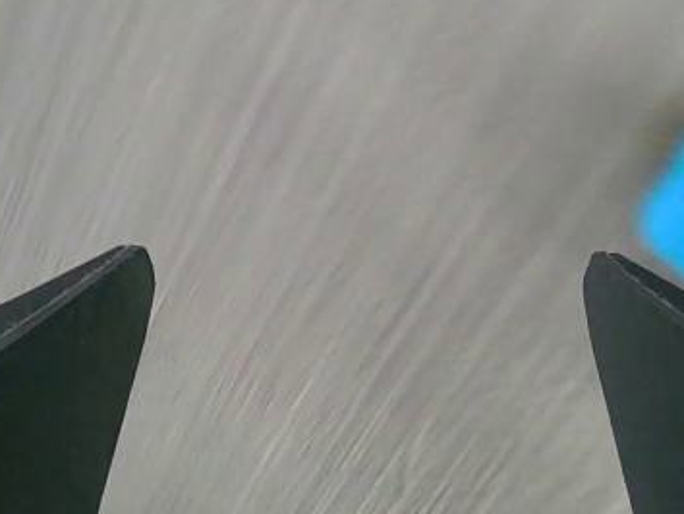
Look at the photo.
| camera-nearest of point x=617, y=107 and point x=215, y=362 | point x=617, y=107 |
| farther item, point x=655, y=252 vs point x=130, y=267 | point x=655, y=252 |
| depth reading for point x=107, y=306 (m) | 0.13 |
| spatial distance point x=140, y=24 to point x=130, y=267 (m) | 0.23 |
| point x=140, y=24 camera range (m) | 0.34 |
| point x=18, y=211 depth value (m) | 0.41 |
| range point x=107, y=306 to point x=18, y=211 (m) | 0.31 |
